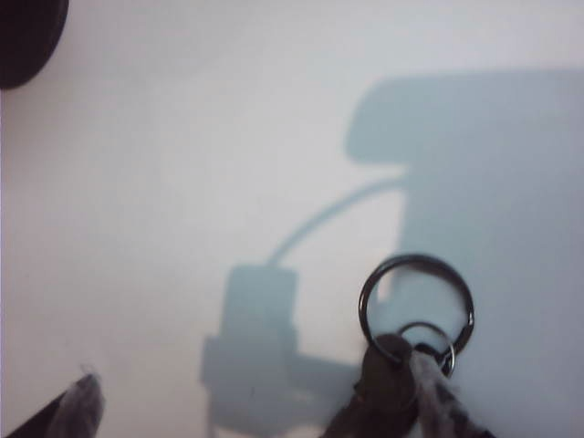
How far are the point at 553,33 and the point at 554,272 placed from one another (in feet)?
0.241

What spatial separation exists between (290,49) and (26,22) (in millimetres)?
133

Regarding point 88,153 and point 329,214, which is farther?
point 88,153

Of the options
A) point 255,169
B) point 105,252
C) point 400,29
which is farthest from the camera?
point 105,252

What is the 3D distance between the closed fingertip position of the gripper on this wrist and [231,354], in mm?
77

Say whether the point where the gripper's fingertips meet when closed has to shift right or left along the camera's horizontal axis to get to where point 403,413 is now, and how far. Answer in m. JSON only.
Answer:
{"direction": "right", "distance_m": 0.044}

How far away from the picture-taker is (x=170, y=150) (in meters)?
0.183

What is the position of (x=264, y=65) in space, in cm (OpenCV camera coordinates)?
(-1.3, -6.1, 16.6)

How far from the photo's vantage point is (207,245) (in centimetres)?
17.4

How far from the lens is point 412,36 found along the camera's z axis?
144 mm

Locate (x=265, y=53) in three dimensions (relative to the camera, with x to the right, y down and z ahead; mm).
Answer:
(-13, -66, 166)

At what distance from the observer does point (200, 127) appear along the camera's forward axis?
177mm

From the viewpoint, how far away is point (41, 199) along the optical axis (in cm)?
21.3

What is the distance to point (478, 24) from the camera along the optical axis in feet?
0.447

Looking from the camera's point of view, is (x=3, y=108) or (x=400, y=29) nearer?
(x=400, y=29)

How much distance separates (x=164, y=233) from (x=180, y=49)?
0.081 metres

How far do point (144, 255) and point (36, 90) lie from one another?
0.111 metres

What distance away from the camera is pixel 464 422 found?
0.081 meters

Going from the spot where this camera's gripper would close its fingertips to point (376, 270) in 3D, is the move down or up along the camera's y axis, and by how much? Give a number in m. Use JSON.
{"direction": "up", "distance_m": 0.019}

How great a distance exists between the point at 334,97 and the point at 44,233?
0.531ft

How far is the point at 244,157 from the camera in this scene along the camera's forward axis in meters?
0.169

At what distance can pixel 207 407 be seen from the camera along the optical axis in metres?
0.172

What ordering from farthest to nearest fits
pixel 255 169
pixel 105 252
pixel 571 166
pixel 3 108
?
pixel 3 108, pixel 105 252, pixel 255 169, pixel 571 166

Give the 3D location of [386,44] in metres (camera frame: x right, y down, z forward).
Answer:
(0.032, -0.061, 0.147)

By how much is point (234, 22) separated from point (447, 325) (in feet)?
0.468

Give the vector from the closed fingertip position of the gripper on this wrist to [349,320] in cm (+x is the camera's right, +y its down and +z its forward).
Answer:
(2.8, 0.0, 5.5)

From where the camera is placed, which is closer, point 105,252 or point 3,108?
point 105,252
